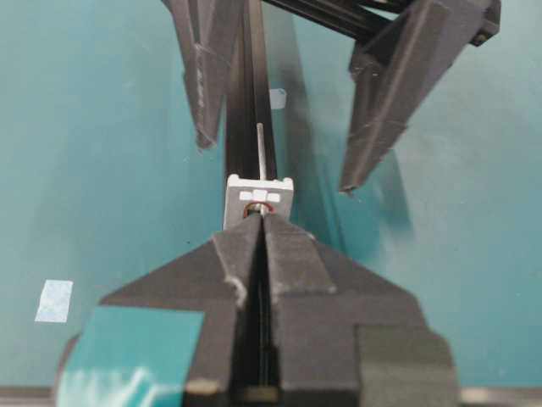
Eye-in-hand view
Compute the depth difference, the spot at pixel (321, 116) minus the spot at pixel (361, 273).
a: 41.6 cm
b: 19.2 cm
b
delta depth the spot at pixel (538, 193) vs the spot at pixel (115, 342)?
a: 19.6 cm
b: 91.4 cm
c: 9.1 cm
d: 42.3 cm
a
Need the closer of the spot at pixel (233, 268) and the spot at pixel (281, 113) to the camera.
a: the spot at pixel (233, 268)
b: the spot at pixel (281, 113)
a
